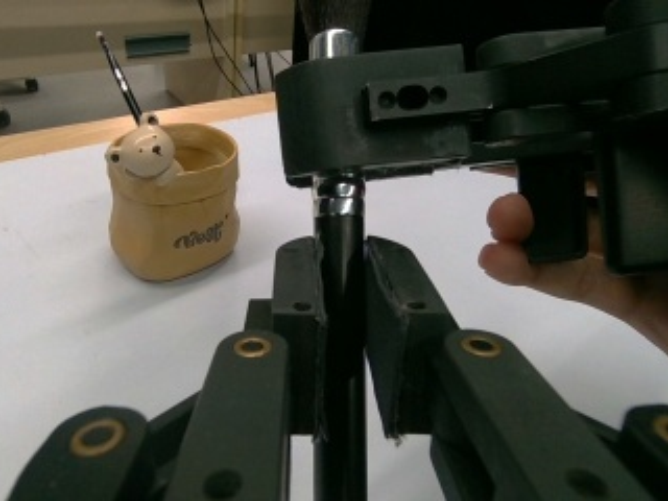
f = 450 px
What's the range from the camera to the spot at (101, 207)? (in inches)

around 13.2in

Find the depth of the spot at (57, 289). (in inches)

around 10.5in

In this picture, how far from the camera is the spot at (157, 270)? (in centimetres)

around 27.2cm

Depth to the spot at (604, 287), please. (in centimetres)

around 15.6cm

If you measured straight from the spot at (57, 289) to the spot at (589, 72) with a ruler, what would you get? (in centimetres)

around 28.8cm

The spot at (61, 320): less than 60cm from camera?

yes

